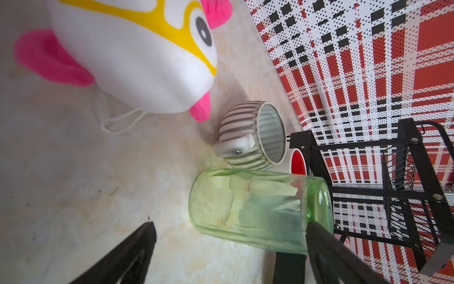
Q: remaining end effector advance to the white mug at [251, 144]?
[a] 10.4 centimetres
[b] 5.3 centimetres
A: a
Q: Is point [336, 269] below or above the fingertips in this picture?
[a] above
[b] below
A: b
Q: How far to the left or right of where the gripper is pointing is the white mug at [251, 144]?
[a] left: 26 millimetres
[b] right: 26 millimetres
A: b
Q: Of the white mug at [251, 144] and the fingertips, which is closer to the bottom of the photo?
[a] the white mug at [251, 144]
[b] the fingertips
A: b
